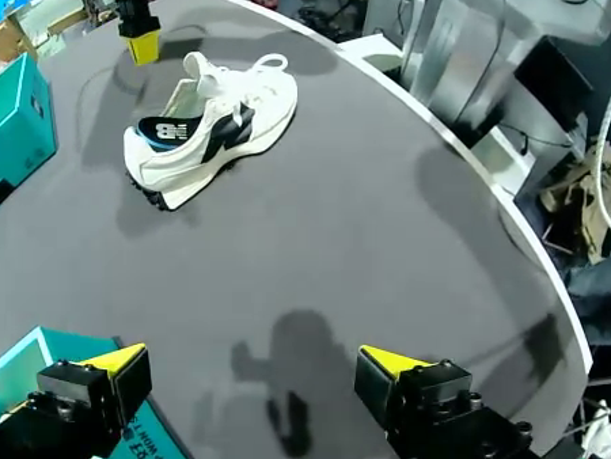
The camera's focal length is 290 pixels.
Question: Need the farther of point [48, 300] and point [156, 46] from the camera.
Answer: Point [48, 300].

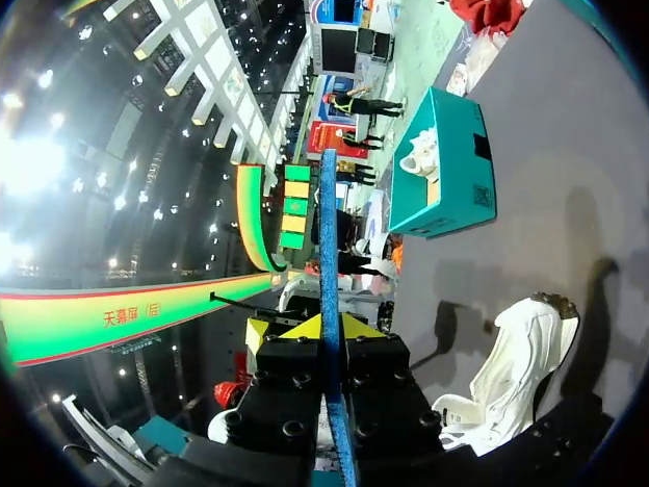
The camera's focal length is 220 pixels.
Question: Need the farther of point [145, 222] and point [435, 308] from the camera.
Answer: Point [145, 222].

